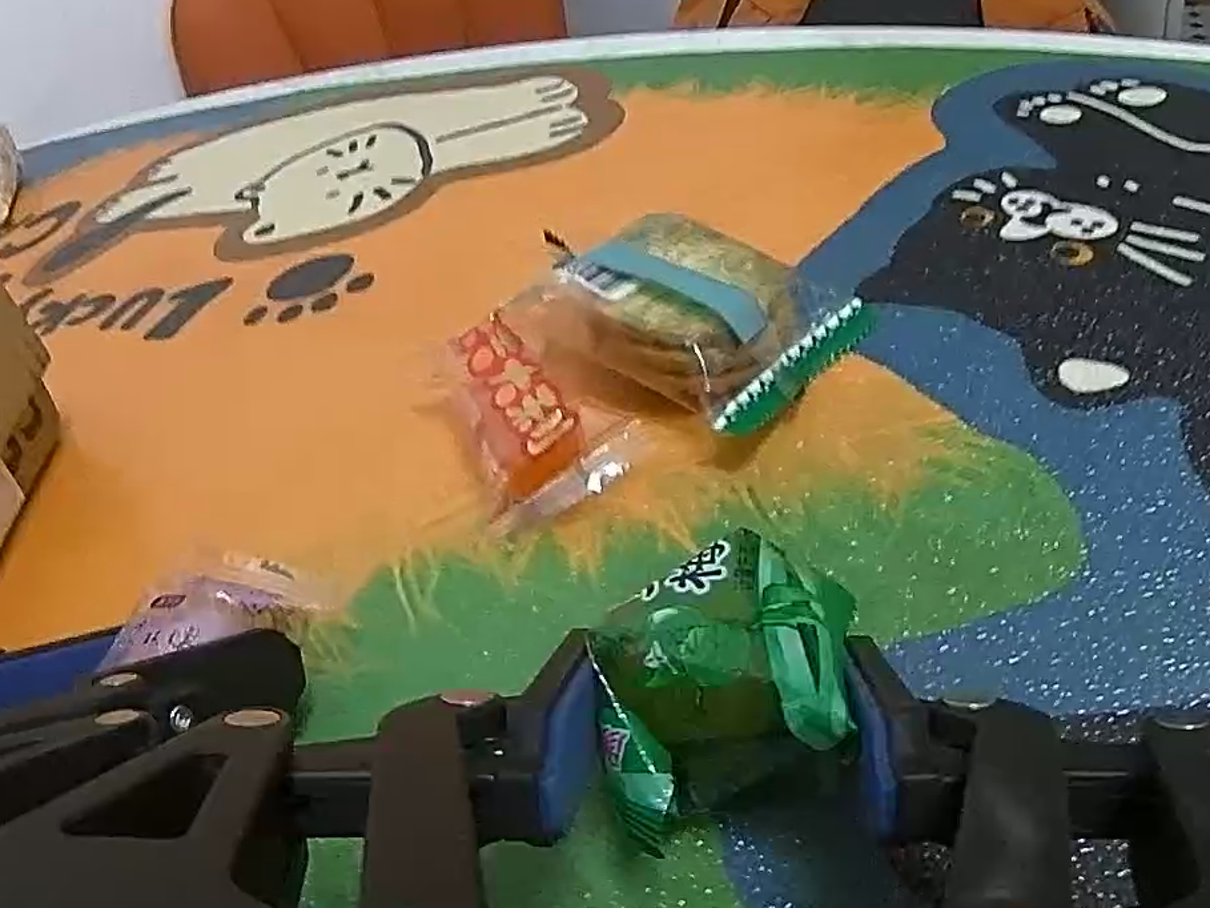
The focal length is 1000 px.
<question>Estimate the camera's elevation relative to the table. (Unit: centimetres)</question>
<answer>15.4 centimeters</answer>
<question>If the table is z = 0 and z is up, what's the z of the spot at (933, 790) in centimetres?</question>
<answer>6.5 centimeters</answer>
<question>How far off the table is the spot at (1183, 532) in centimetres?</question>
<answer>0.0 centimeters</answer>
